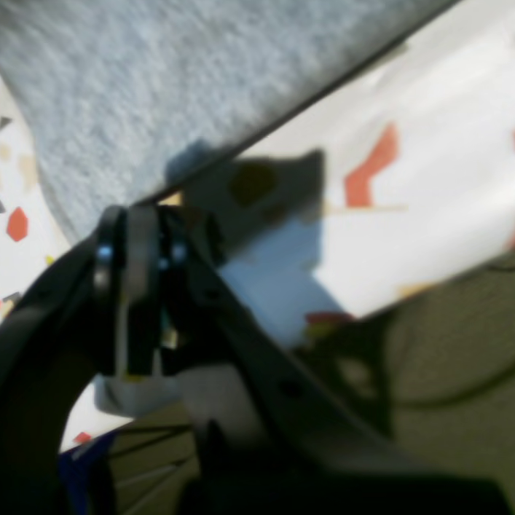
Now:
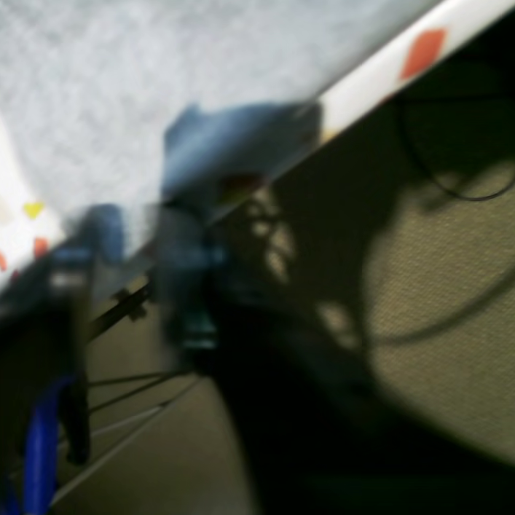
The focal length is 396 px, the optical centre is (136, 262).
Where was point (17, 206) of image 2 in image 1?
hidden
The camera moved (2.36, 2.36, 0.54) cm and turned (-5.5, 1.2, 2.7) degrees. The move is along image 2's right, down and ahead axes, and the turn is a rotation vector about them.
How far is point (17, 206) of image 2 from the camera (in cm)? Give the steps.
In image 1: hidden, so can't triangulate
Depth by eye ≈ 15.0 cm
